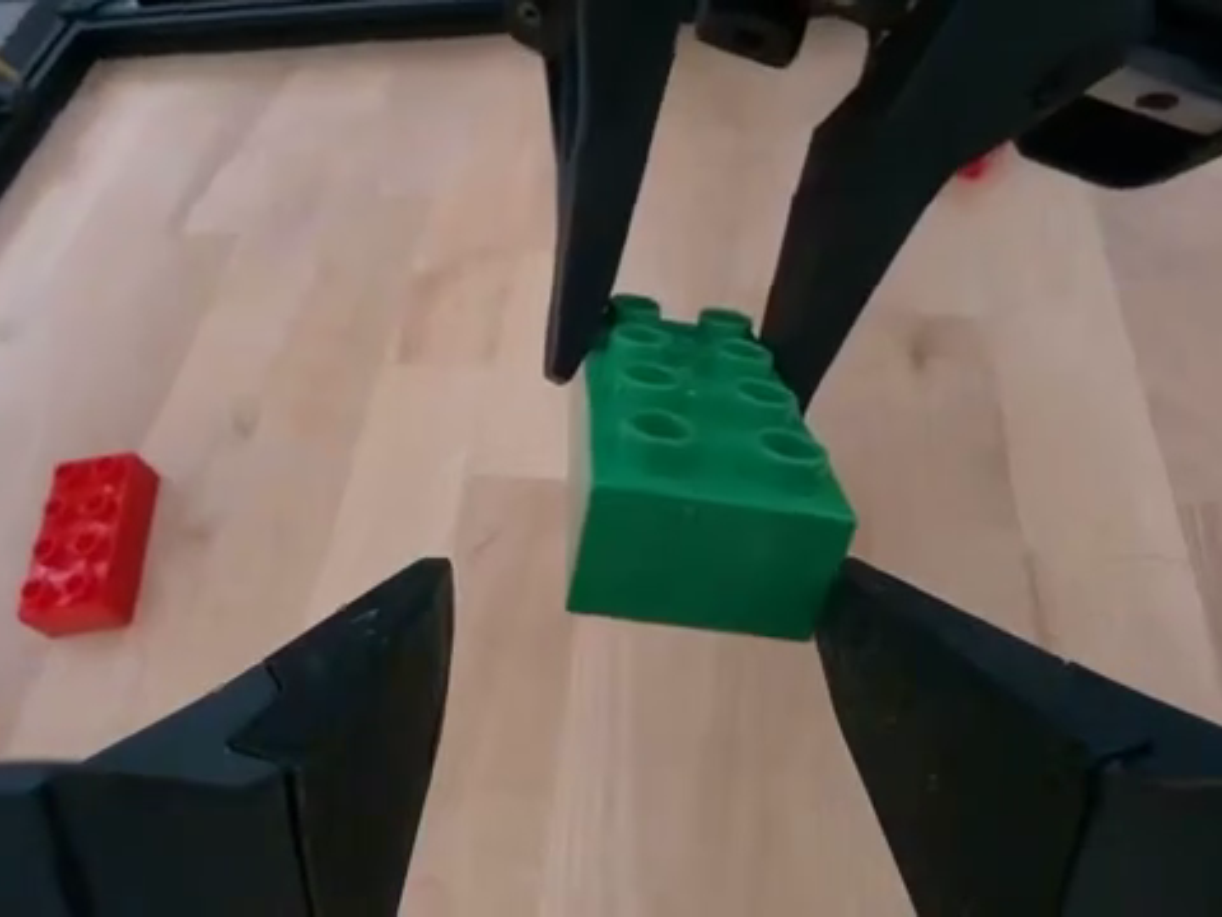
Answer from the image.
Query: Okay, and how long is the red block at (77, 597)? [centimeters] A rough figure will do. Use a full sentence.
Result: Physically, the red block at (77, 597) is about 7 centimeters in length.
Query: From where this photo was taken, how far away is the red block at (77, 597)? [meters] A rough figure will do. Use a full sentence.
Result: The estimated depth of the red block at (77, 597) from the camera is 0.28 meters.
